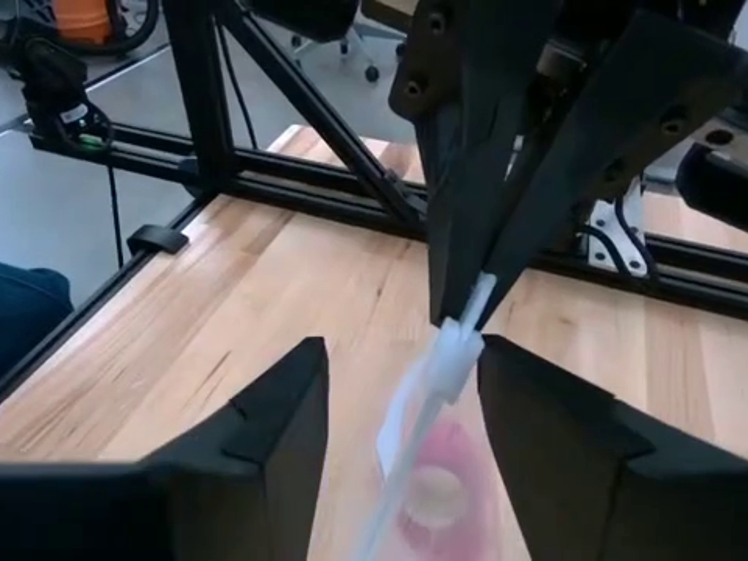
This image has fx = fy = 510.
Prompt: How much approach distance remains between the fingertips and the pink roll at (443, 486)? [centimeters] Number only.
Response: 16.4

Prompt: What would it take, sideways and vertically, for the arm to point at the pink roll at (443, 486)? [centimeters]
Response: 4.7 right and 18.7 down

